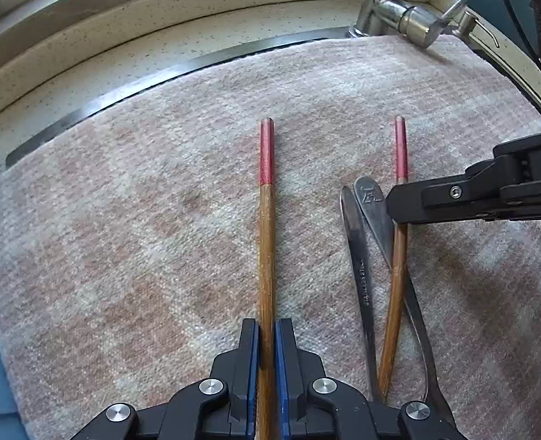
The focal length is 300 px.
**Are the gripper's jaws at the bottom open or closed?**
They are nearly closed, with the stick between them.

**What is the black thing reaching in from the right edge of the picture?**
Another gripper's black jaw

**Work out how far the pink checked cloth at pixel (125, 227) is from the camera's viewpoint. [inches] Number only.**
5.4

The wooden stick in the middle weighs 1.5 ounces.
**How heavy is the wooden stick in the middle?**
1.5 ounces

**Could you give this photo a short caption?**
Robot gripper with a red-tipped wooden stick

